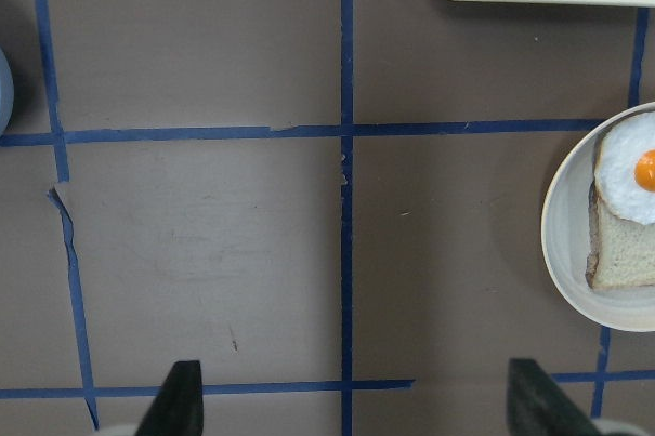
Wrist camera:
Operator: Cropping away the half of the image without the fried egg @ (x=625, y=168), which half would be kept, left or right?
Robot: right
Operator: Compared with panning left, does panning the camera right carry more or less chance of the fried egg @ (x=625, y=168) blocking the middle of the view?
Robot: more
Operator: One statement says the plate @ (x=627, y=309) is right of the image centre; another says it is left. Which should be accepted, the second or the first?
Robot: the first
